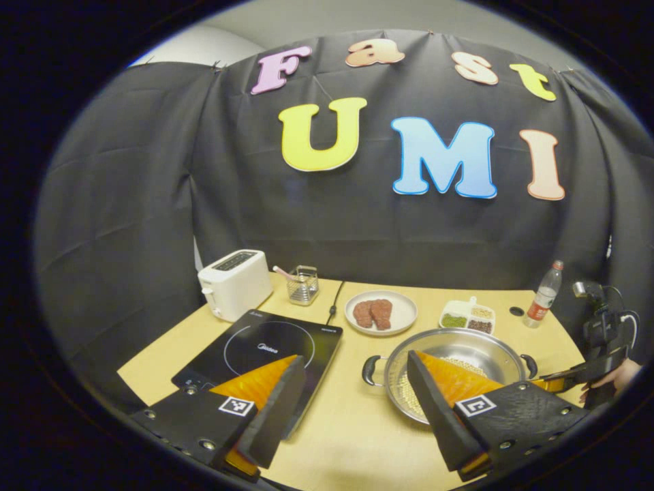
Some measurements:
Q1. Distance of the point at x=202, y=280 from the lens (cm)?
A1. 57.5cm

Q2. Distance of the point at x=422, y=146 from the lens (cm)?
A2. 62.2cm

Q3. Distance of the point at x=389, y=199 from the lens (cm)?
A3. 72.5cm

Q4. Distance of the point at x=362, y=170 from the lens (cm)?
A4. 72.0cm

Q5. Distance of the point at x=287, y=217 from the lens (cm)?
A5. 87.3cm

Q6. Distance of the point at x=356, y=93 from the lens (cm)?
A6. 62.4cm

